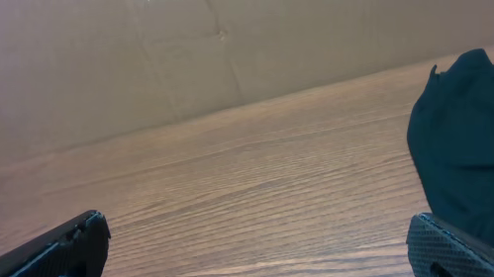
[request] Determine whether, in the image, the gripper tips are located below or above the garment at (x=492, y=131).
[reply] below
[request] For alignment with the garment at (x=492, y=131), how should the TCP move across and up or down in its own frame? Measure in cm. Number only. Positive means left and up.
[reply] [-27.1, -10.3]
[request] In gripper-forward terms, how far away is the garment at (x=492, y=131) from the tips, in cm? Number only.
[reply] 25.7
